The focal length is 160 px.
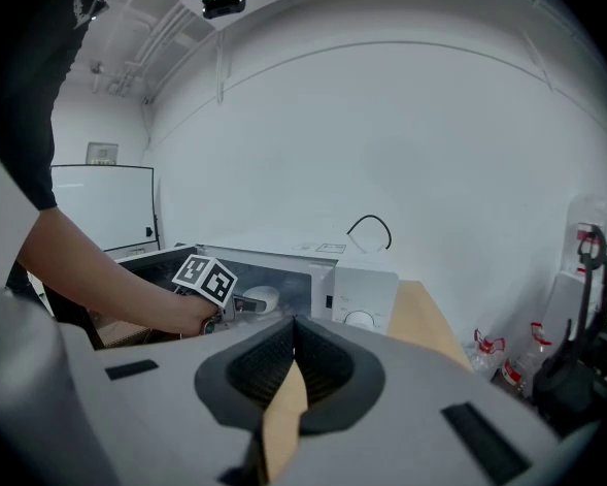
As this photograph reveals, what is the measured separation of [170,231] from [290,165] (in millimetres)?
1506

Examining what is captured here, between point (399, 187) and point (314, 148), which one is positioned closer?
point (399, 187)

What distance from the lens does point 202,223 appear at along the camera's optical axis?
110.6 cm

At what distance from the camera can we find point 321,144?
0.686 m

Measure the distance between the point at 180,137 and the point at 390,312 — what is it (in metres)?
1.894

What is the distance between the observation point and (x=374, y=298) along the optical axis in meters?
0.179

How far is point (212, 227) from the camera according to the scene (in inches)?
41.95

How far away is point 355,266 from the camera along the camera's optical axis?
0.620 ft

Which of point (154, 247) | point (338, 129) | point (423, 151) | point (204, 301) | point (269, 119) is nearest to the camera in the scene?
point (204, 301)

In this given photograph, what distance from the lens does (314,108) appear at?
65.1 cm

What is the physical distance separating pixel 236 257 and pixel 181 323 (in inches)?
6.00

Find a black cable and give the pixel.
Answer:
[370,216]

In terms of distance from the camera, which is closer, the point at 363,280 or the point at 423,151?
the point at 363,280

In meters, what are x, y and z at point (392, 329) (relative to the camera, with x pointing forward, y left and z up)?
(0.371, -0.245, -0.240)

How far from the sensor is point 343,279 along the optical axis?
189mm

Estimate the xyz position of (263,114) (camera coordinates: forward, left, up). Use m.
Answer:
(0.749, 0.237, 0.774)

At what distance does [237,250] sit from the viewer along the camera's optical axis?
0.942ft

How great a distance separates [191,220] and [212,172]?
19.12 inches
